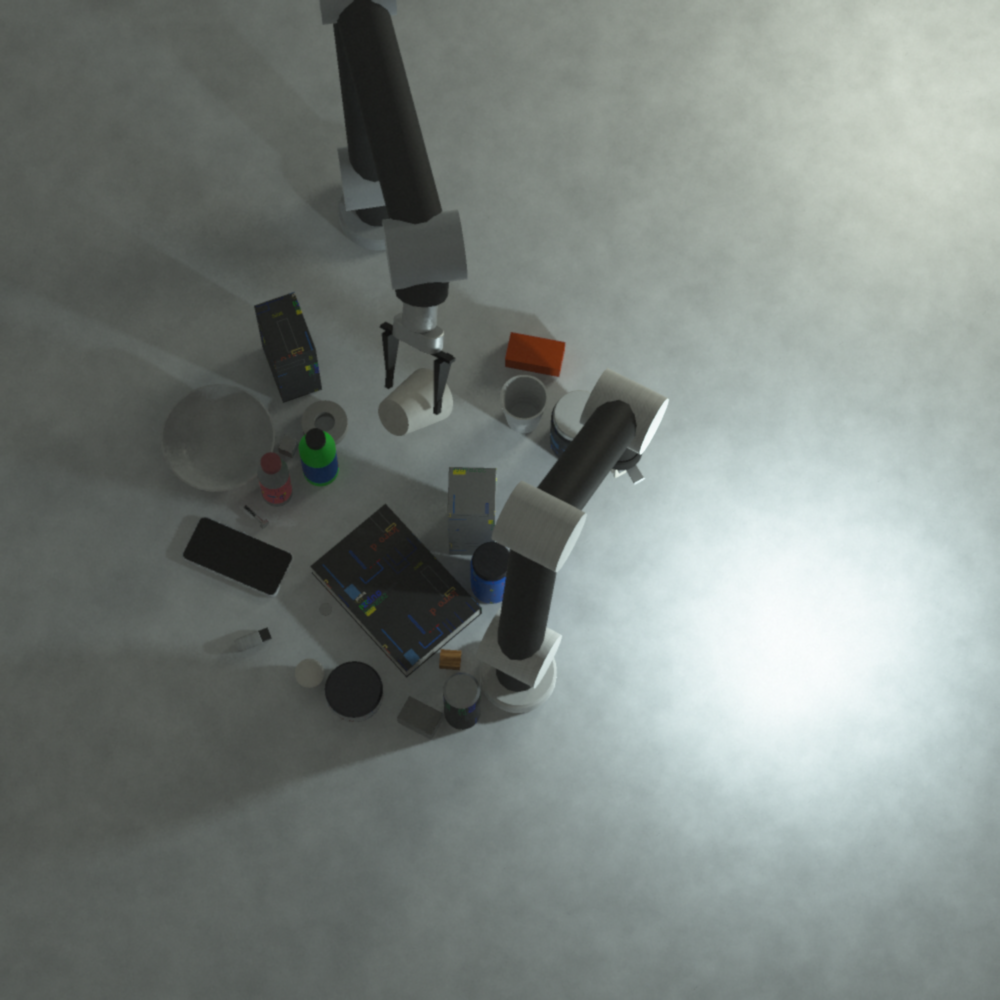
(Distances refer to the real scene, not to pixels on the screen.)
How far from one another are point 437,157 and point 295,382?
457mm

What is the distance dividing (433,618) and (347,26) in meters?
0.881

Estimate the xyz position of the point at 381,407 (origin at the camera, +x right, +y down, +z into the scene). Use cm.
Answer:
(-16.6, -13.0, 403.7)

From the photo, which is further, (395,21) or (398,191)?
(395,21)

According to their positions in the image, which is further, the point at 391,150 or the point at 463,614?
the point at 463,614

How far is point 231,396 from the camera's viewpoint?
14.185ft

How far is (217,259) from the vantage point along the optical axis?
443.0cm

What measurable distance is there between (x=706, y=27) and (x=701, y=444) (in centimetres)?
70.2

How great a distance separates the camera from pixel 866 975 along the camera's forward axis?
4083mm

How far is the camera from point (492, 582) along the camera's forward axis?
4.155 metres

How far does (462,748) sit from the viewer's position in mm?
4186

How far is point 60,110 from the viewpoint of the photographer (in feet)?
14.794

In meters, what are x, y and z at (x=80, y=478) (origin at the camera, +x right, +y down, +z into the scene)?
(-0.630, -0.032, 4.316)

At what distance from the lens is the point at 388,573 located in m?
4.235

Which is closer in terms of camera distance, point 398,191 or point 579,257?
point 398,191

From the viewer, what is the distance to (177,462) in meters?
4.296

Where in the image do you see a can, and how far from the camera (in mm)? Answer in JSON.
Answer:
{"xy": [462, 700], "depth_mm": 4071}

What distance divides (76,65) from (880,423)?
1381 mm
